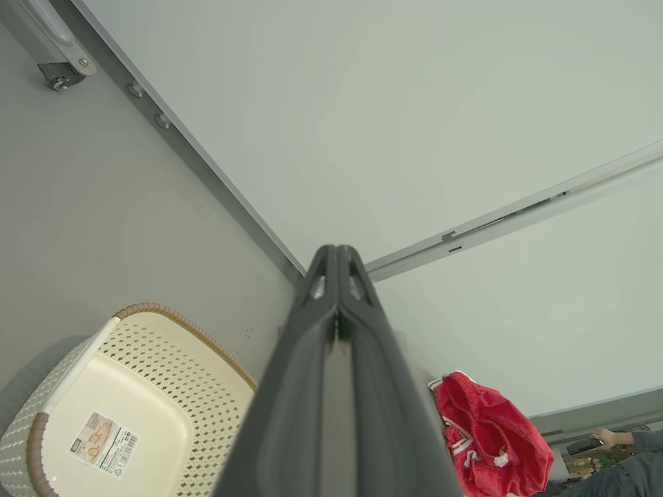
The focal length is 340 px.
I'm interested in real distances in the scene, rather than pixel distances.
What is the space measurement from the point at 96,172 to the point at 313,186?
44.3 cm

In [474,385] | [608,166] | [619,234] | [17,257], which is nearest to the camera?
[17,257]

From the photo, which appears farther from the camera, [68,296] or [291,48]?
[291,48]

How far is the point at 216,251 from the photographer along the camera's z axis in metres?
0.80

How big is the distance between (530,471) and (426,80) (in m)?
0.72

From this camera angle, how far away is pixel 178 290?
66.2cm

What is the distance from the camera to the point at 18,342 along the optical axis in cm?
41.3

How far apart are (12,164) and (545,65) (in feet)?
3.05

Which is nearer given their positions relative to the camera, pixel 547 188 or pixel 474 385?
pixel 474 385

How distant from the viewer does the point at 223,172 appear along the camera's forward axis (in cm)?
80.6

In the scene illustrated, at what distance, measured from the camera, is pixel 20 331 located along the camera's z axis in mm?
419

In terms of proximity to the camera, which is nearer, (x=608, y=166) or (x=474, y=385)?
(x=474, y=385)

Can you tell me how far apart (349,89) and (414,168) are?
230 millimetres

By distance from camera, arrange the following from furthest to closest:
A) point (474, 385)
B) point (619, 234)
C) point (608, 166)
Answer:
point (619, 234)
point (608, 166)
point (474, 385)

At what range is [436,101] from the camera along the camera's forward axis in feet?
2.23

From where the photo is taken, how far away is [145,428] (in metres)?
0.51

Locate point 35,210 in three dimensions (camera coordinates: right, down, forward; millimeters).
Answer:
(-446, -56, 485)

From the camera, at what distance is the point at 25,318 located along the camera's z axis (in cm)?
42.9

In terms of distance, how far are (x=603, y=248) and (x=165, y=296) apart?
1.06 m

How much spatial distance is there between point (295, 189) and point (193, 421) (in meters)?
0.53

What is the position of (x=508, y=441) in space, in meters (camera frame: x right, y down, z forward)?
(0.294, 0.320, 0.560)

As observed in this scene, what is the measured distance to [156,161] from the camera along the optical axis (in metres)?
0.74

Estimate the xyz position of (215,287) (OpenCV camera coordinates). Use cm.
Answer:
(-25.7, 8.7, 75.2)
